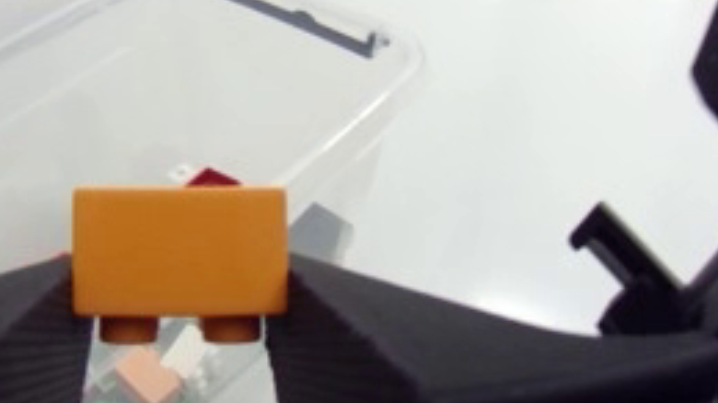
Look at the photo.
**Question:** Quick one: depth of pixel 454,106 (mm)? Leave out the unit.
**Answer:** 547

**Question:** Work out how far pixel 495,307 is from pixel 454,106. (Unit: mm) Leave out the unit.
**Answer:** 204

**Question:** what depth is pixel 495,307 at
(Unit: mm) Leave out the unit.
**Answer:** 411

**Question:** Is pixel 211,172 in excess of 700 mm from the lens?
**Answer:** No.

